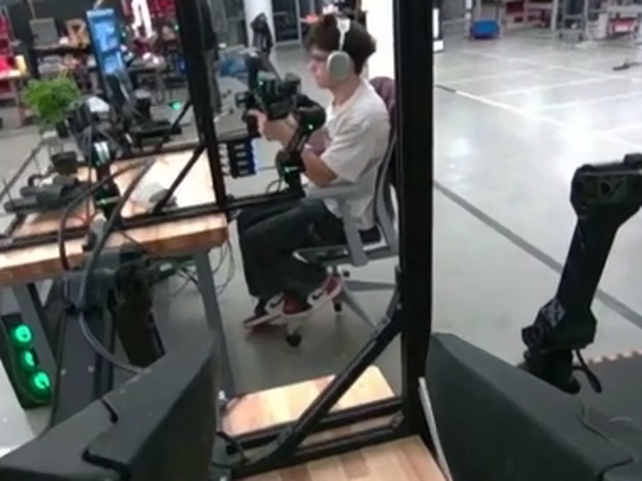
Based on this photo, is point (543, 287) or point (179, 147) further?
point (543, 287)

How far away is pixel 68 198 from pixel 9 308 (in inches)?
19.46

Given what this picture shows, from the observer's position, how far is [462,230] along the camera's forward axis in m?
3.535

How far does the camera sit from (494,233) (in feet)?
11.309

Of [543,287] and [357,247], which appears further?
[543,287]

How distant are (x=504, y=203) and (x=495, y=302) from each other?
4.166 feet

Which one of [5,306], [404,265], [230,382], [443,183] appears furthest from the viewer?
[443,183]

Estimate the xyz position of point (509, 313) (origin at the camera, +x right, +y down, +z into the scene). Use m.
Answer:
(0.902, 0.352, 2.682)

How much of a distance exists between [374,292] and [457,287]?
1.441 ft

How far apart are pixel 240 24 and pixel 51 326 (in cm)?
427.7

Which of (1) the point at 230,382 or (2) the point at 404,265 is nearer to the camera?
(2) the point at 404,265

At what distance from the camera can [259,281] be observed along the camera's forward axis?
2.422m

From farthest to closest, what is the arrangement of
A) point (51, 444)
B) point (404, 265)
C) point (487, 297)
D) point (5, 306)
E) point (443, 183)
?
point (443, 183) > point (487, 297) > point (5, 306) > point (404, 265) > point (51, 444)

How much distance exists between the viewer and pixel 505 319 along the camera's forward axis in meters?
2.625

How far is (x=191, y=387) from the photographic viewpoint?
3.04 inches

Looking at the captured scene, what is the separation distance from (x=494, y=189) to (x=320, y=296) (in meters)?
2.062

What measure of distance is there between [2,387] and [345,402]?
2218 mm

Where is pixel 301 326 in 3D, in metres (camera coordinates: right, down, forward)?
(-0.098, 0.424, 2.677)

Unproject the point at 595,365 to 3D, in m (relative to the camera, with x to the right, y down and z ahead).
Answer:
(1.102, 0.506, 2.248)

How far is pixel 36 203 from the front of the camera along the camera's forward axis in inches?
78.23

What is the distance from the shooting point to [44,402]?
86.57 inches

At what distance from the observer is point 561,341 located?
0.861 m

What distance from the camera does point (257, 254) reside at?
234.8 cm
